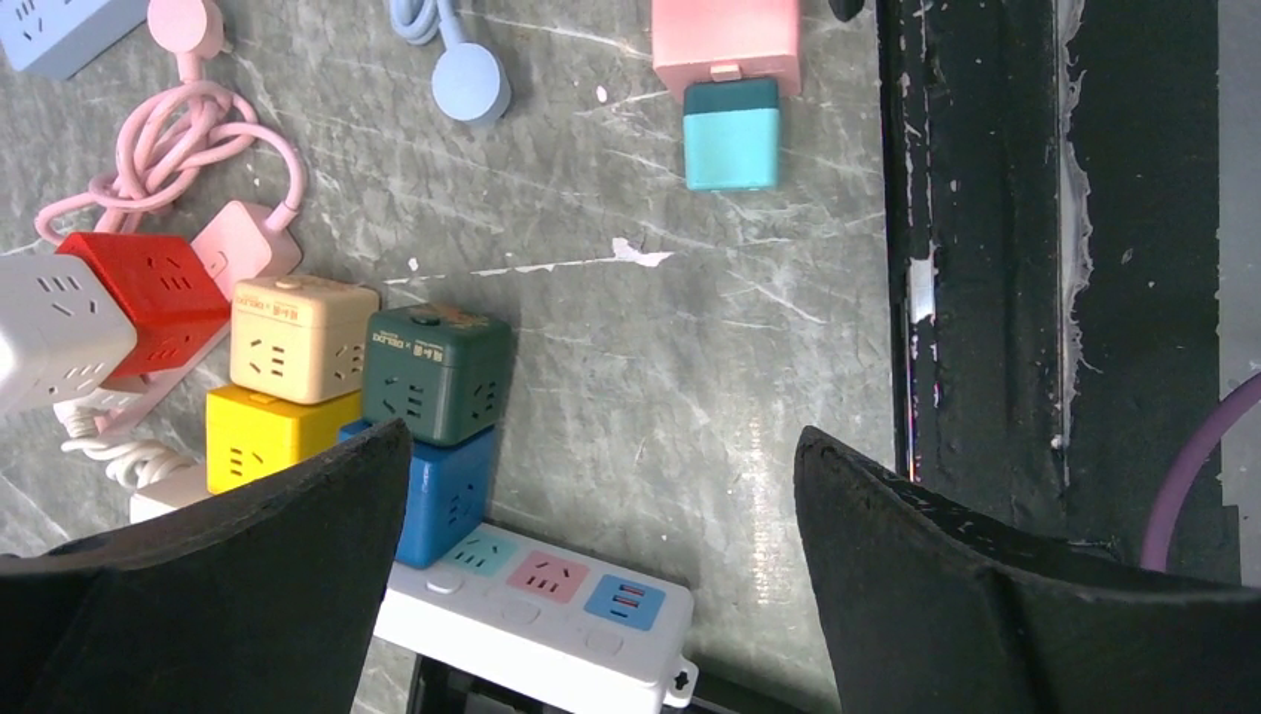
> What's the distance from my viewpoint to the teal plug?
274 mm
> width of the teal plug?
40 mm
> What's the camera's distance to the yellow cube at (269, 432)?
328 mm
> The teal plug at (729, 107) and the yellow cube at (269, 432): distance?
275 mm
